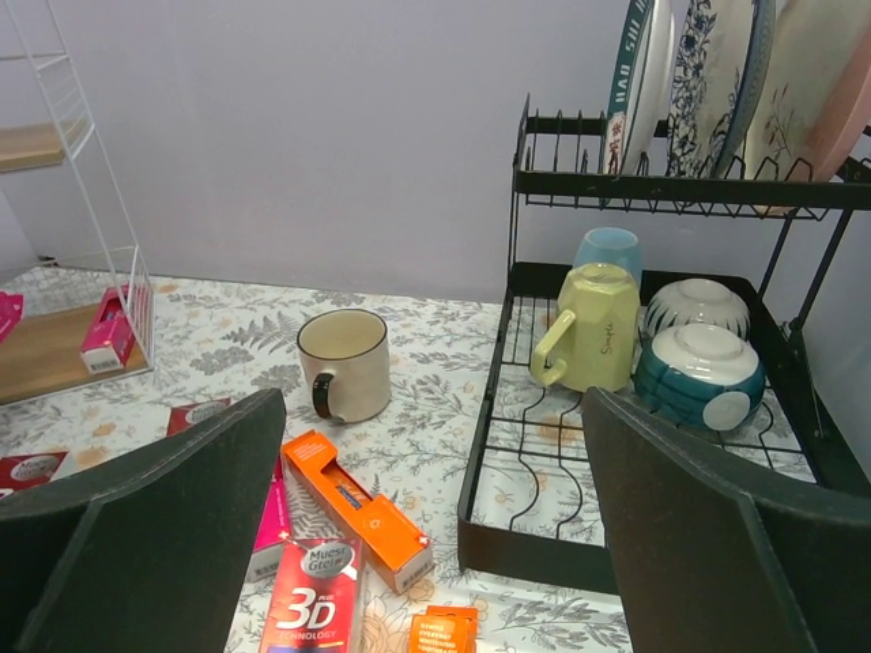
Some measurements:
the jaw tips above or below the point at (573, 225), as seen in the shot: below
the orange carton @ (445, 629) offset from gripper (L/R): 0.3 inches right
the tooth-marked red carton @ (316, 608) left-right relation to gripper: left
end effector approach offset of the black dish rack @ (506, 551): 1.5 inches
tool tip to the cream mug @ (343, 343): 16.4 inches
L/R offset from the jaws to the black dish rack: 1.9 inches right
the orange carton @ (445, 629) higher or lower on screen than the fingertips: lower
